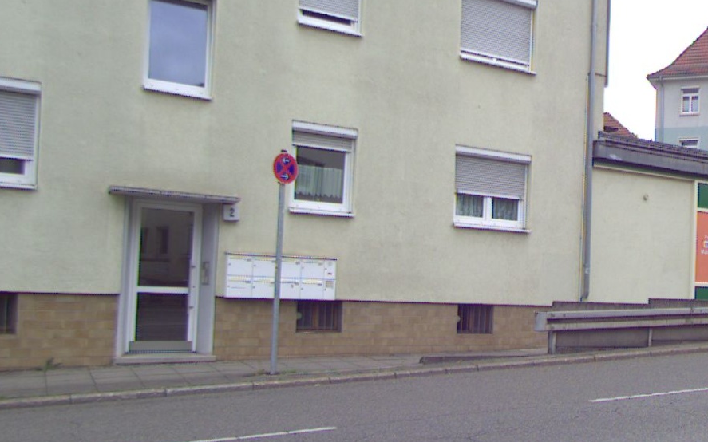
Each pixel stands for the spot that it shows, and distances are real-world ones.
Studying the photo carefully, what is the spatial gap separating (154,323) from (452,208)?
17.6 feet

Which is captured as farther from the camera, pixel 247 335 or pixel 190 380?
pixel 247 335

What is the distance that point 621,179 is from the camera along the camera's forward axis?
1555 centimetres

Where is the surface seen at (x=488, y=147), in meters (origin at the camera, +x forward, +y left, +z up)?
(14.37, -2.46, 1.30)

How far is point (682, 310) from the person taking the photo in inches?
536

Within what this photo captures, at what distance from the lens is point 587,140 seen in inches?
597

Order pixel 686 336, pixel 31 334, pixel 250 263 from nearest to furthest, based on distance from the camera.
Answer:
pixel 31 334, pixel 250 263, pixel 686 336

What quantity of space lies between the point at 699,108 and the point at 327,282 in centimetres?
4366

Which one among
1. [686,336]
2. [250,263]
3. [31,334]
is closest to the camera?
[31,334]

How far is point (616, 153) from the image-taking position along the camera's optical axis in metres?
15.2

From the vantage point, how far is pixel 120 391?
32.3 ft

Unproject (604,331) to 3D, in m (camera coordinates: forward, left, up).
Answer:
(13.03, -4.30, -1.83)

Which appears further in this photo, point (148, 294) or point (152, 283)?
point (148, 294)

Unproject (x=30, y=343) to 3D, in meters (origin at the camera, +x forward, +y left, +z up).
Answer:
(11.74, 4.27, -1.62)

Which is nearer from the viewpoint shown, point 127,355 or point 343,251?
point 127,355

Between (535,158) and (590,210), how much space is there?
65.8 inches

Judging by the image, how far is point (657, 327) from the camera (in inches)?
531

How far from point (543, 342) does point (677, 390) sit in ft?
13.2

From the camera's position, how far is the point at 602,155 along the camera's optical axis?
50.4ft

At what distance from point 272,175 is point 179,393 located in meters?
3.10

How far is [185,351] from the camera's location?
12.3 meters

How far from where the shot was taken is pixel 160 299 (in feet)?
47.6

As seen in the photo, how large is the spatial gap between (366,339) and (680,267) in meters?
7.38
